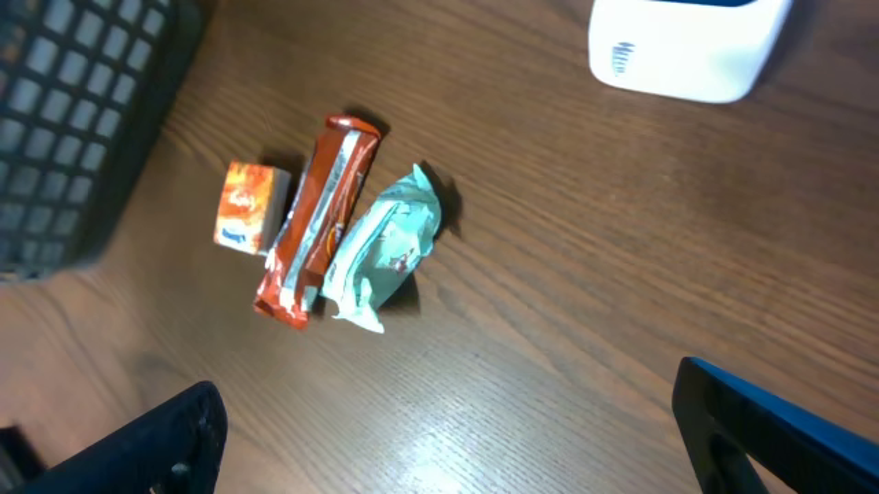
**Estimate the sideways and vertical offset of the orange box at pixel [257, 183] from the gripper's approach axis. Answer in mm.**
Left: 148 millimeters and down: 34 millimeters.

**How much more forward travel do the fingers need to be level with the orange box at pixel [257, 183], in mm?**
281 millimeters.

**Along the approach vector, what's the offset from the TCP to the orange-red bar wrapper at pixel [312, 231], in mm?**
244 millimeters.

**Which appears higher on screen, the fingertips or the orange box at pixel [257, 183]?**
The orange box at pixel [257, 183].

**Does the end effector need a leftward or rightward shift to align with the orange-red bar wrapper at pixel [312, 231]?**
Left.

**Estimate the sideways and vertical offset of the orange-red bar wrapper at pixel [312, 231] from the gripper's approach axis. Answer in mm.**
Left: 96 millimeters and down: 62 millimeters.

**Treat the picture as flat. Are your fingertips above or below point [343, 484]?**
Above.

